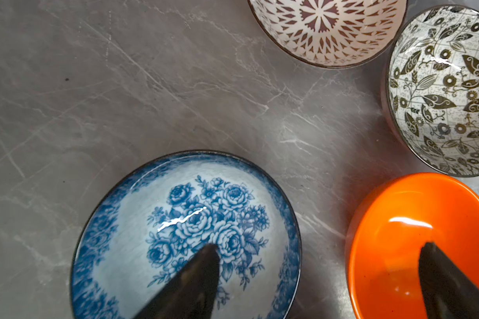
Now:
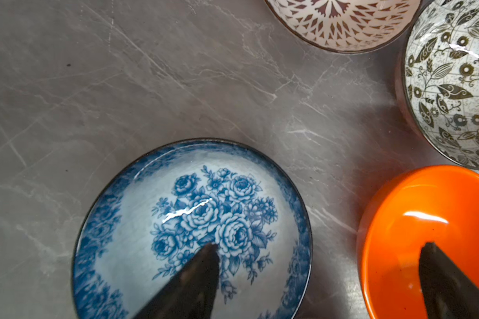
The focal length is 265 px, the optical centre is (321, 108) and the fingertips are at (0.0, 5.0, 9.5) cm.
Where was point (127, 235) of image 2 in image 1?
[124, 243]
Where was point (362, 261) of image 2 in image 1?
[349, 266]
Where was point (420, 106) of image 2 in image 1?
[406, 116]
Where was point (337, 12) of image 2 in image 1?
[326, 27]
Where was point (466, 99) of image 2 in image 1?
[450, 109]
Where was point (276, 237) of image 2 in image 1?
[268, 244]
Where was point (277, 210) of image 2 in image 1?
[268, 217]
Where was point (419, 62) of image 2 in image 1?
[404, 74]
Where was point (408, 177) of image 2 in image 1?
[394, 184]
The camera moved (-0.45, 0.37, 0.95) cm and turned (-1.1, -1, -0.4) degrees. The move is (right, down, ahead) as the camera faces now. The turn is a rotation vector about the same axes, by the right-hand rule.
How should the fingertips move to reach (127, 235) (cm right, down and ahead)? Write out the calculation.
In image 1: (124, 243)
Lens distortion: small
Corrected for the turn = (124, 243) rotated by (1.1, 1, 0.4) degrees = (132, 234)
Shift in x = 132 − 127 = 5 px, too small to triangulate
Estimated depth ≈ 15.5 cm
Right of the camera ≈ -11.3 cm
Down from the camera ≈ 6.9 cm
Offset = (right, down, depth) − fingertips = (-11.3, 6.9, 15.5) − (0.0, 5.0, 9.5) = (-11.3, 1.9, 6.0) cm
Between the fingers? no
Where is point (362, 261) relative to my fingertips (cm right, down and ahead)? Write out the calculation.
In image 1: (349, 266)
Lens distortion: small
Corrected for the turn = (349, 266) rotated by (1.1, 1, 0.4) degrees = (352, 260)
Shift in x = 352 − 362 = -10 px
Pixels from centre = 352 − 321 = 31 px
Depth = (focal length × move right − pixels from centre × move ahead) / shift = (265 × (-0.45) − 31 × 0.95) / (-10) = (-119.25 − 29.45) / (-10) = -148.7 / (-10) = 14.9 cm
Right of the camera ≈ 2.3 cm
Down from the camera ≈ 8.1 cm
Offset = (right, down, depth) − fingertips = (2.3, 8.1, 14.9) − (0.0, 5.0, 9.5) = (2.3, 3.1, 5.4) cm
Between the fingers? no
